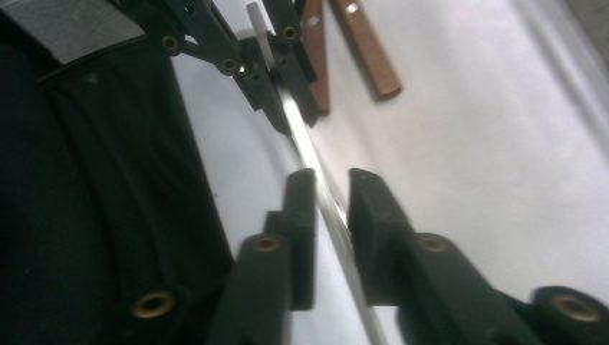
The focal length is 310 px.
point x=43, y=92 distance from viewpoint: 24.9 centimeters
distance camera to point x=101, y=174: 25.4 centimeters
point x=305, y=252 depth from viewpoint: 7.5 centimeters
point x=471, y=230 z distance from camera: 17.7 centimeters
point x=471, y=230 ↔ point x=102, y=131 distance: 29.4 centimeters
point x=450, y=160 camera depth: 18.5 centimeters
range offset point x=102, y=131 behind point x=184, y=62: 5.5 centimeters
